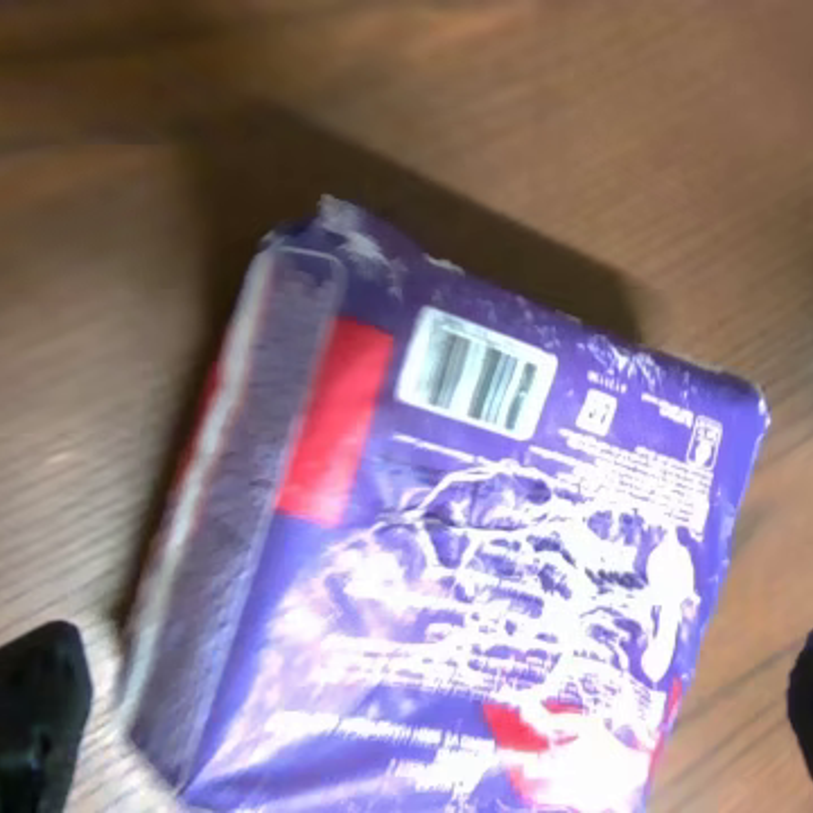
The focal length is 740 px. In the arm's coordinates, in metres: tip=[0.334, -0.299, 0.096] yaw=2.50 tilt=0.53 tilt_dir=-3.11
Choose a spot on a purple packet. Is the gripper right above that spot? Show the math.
Purple packet: at (436, 572)
Going straight down, the gripper lands at: (327, 561)
Error right in the picture ≈ 0.021 m
Error up in the picture ≈ -0.005 m
Picture right, in the arm's axes = (cos(yaw), sin(yaw)) = (cos(2.50), sin(2.50)) = (-0.801, 0.598)
Picture up, in the arm's axes = (-sin(yaw), cos(yaw)) = (-0.598, -0.801)
Move = error right * picture right + error up * picture up = 0.021 * (-0.801, 0.598) + (-0.005) * (-0.598, -0.801) = (-0.014, 0.017) m
New position = tip + move = (0.334, -0.299) + (-0.014, 0.017) = (0.320, -0.282) m
Distance to move = sqrt((-0.014)^2 + 0.017^2) = 0.022 m
Lined up (within 0.02 m)? 0.022 >= 0.02, so no
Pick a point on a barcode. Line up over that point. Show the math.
Barcode: at (477, 373)
Going straight down, the gripper lands at: (327, 561)
Error right in the picture ≈ 0.030 m
Error up in the picture ≈ 0.034 m
Picture right, in the arm's axes = (cos(yaw), sin(yaw)) = (cos(2.50), sin(2.50)) = (-0.801, 0.598)
Picture up, in the arm's axes = (-sin(yaw), cos(yaw)) = (-0.598, -0.801)
Move = error right * picture right + error up * picture up = 0.030 * (-0.801, 0.598) + 0.034 * (-0.598, -0.801) = (-0.044, -0.009) m
New position = tip + move = (0.334, -0.299) + (-0.044, -0.009) = (0.290, -0.308) m
Distance to move = sqrt((-0.044)^2 + (-0.009)^2) = 0.045 m
Lined up to begin with (within 0.02 m)? 0.045 >= 0.02, so no
